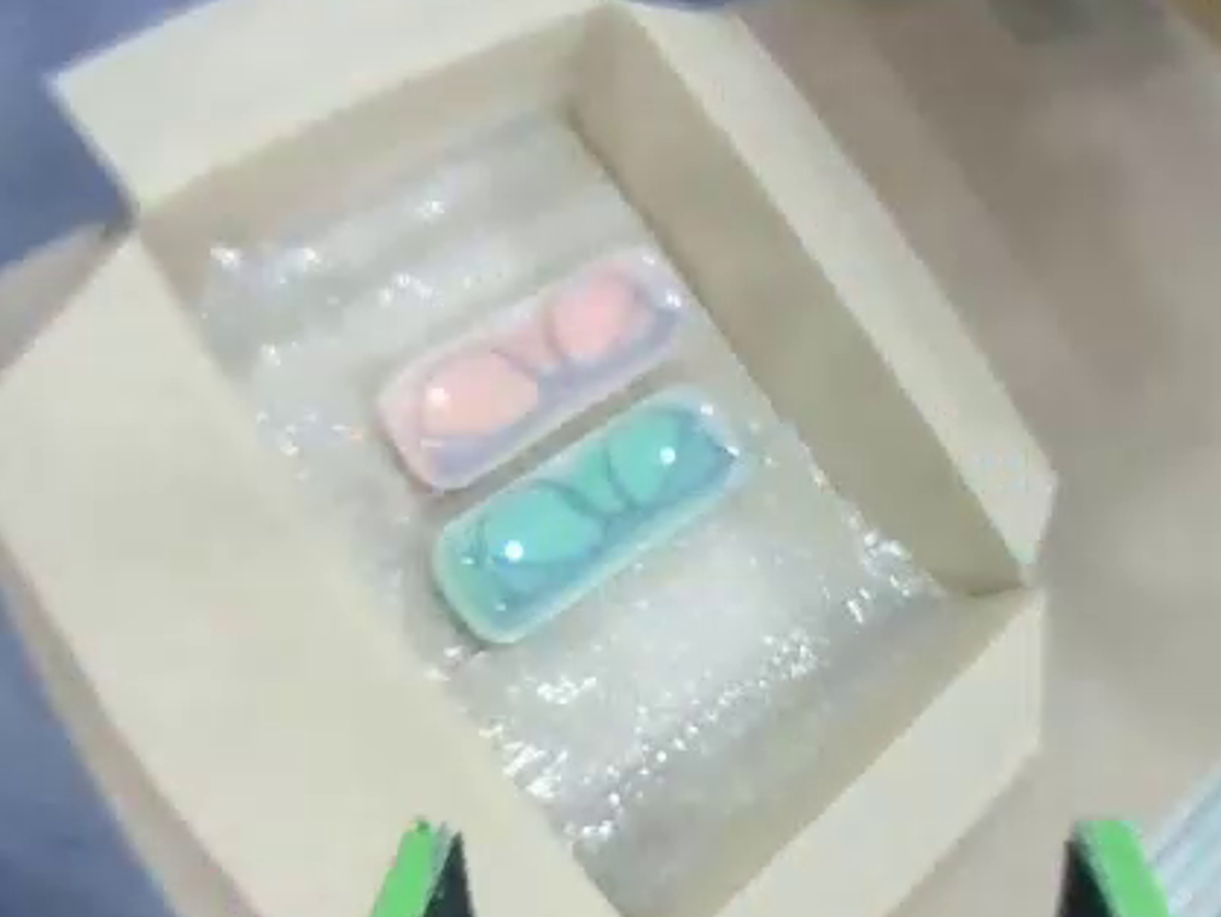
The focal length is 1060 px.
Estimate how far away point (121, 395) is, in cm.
36.2
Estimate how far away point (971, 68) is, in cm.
67.7
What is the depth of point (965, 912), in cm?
56.1
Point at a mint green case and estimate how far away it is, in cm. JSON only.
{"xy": [533, 547], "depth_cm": 46.3}
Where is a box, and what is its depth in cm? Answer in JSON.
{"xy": [1143, 217], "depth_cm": 72.6}
